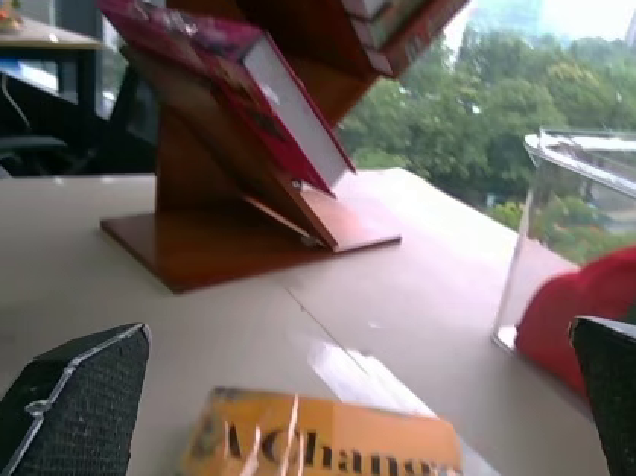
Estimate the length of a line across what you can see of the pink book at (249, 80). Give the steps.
Physical size ≈ 18.7 cm
Endpoints: (157, 6), (352, 164)
Size in the image = sqrt((352 - 157)^2 + (164 - 6)^2) = 251 px
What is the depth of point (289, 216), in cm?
61.5
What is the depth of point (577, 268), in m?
0.42
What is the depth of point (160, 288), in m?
0.49
